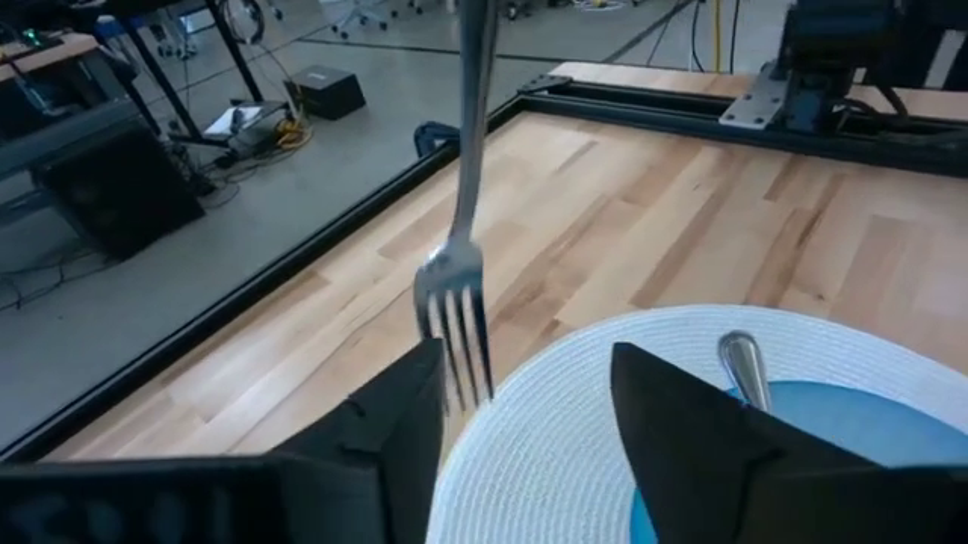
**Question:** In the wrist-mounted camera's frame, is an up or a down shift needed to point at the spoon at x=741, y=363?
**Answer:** down

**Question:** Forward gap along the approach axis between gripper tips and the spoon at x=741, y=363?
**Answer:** approximately 122 millimetres

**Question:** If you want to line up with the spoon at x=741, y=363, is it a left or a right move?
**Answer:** right

